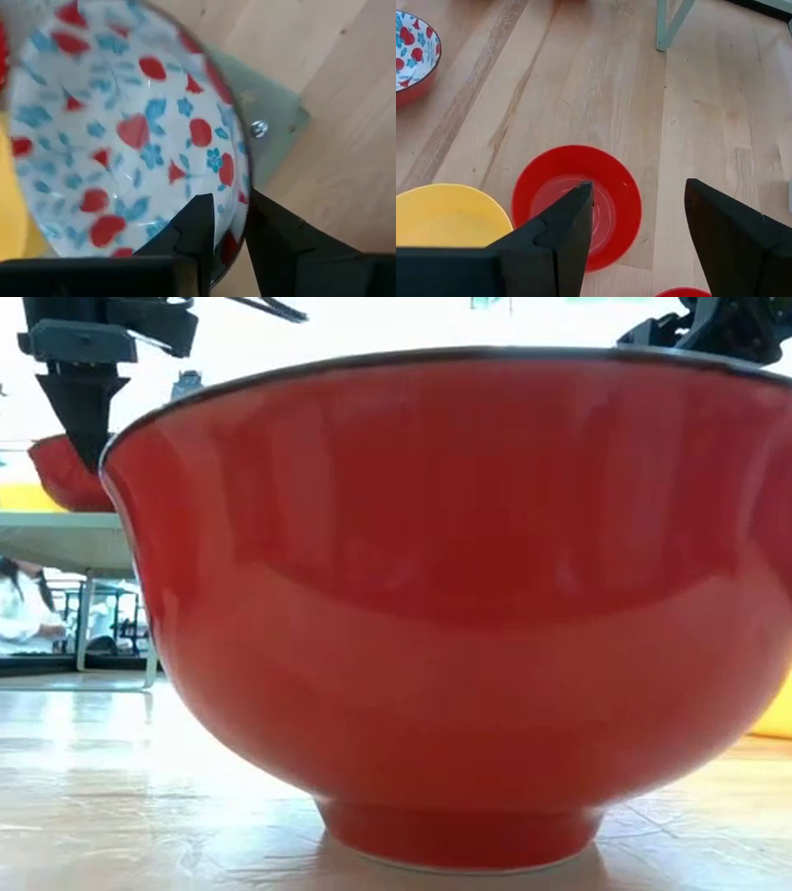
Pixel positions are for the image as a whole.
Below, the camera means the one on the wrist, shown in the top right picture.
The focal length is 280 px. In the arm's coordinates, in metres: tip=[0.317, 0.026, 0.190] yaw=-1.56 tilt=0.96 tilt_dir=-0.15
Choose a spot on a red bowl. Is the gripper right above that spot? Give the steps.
Red bowl: at (613, 201)
Spot straight below the gripper: (575, 269)
Gap right in the picture ≈ 0.035 m
Gap up in the picture ≈ 0.067 m
Picture right, in the arm's axes = (cos(yaw), sin(yaw)) = (cos(-1.56), sin(-1.56)) = (0.011, -1.000)
Picture up, in the arm's axes = (-sin(yaw), cos(yaw)) = (1.000, 0.011)
Move = gap right * picture right + gap up * picture up = 0.035 * (0.011, -1.000) + 0.067 * (1.000, 0.011) = (0.067, -0.034) m
New position = tip + move = (0.317, 0.026) + (0.067, -0.034) = (0.384, -0.008) m
Distance to move = sqrt(0.067^2 + (-0.034)^2) = 0.075 m
Lined up (within 0.02 m)? 0.075 >= 0.02, so no
